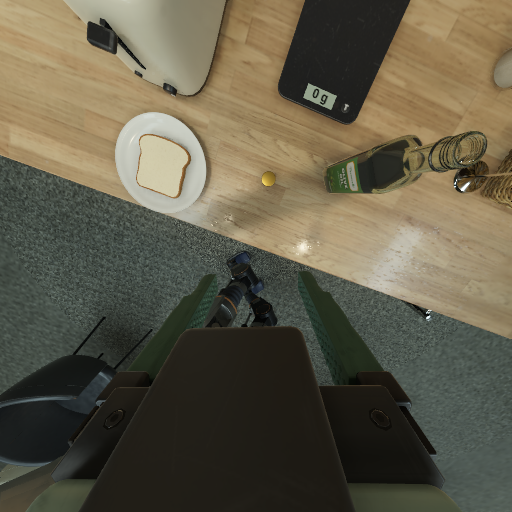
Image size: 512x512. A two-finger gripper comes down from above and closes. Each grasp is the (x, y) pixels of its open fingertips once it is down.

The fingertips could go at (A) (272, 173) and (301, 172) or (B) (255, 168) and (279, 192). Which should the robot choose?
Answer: B

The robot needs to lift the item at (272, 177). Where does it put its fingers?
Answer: [[258, 174], [278, 185]]

